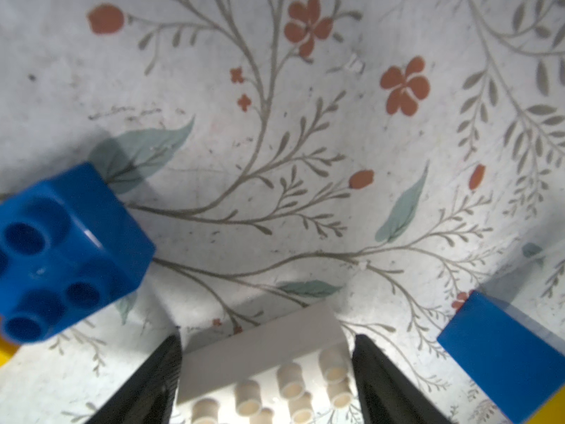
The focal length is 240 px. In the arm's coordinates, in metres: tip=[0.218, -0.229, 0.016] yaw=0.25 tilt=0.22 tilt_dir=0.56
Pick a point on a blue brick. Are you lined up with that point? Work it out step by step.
Blue brick: at (57, 252)
Going straight down, the gripper lands at: (264, 346)
Offset right in the image ≈ -0.051 m
Offset up in the image ≈ 0.053 m
Image right, in the arm's axes = (cos(yaw), sin(yaw)) = (cos(0.25), sin(0.25)) = (0.969, 0.247)
Image up, in the arm's axes = (-sin(yaw), cos(yaw)) = (-0.247, 0.969)
Move = offset right × image right + offset up × image up = -0.051 × (0.969, 0.247) + 0.053 × (-0.247, 0.969) = (-0.063, 0.039) m
Target = tip + move = (0.218, -0.229) + (-0.063, 0.039) = (0.155, -0.190) m
Length of the move = √((-0.063)² + 0.039²) = 0.074 m
Lined up (within 0.02 m)? 0.074 ≥ 0.02, so no
